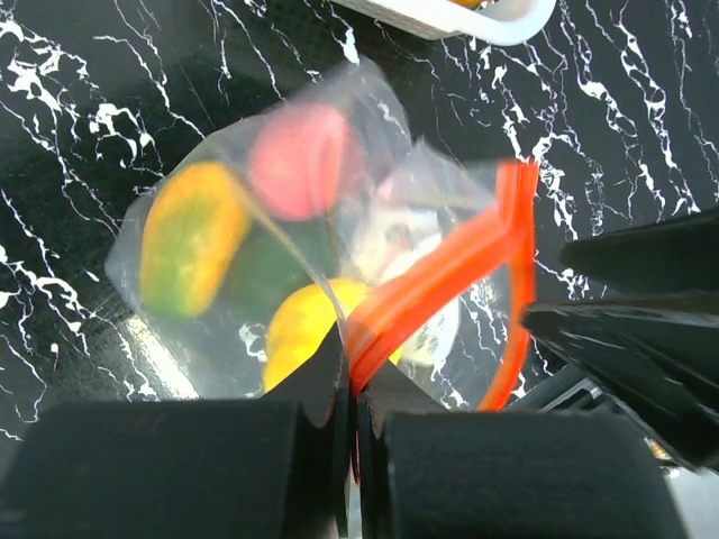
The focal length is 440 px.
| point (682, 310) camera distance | 144 mm |
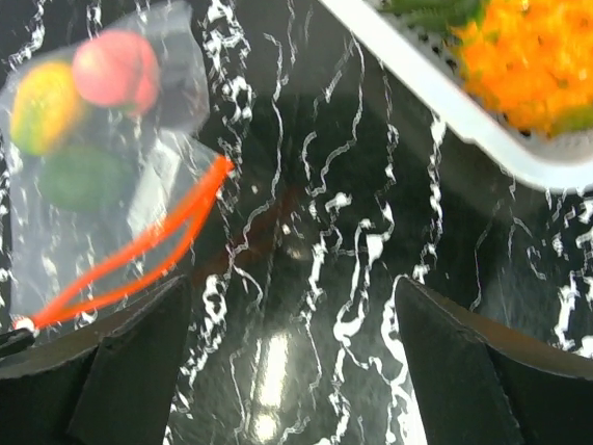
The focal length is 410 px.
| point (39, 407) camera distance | 61 mm |
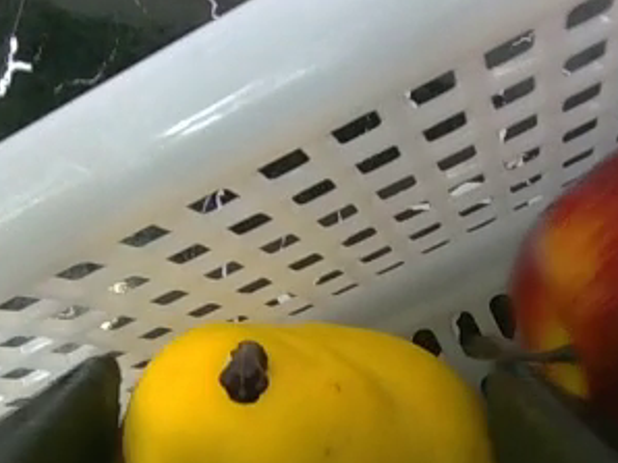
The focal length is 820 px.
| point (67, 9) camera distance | 207 mm |
